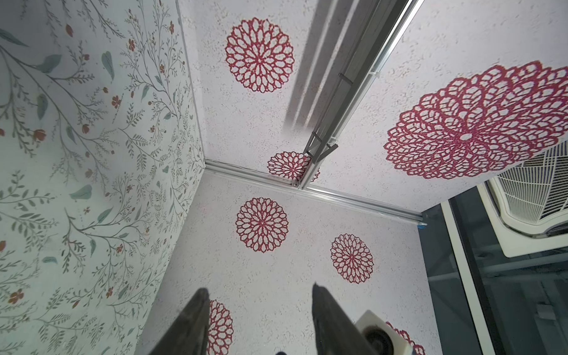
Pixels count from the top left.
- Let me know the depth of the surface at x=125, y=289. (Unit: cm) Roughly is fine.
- I'd estimate 40 centimeters.
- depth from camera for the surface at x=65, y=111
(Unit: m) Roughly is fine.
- The depth is 0.21 meters.
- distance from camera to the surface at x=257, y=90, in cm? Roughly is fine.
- Approximately 58 centimeters.
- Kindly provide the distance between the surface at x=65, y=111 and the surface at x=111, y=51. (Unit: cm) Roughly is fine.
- It's about 10 centimeters.
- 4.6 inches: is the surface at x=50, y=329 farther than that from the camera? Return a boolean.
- True
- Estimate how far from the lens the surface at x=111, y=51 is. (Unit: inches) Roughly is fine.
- Somewhere near 10 inches.
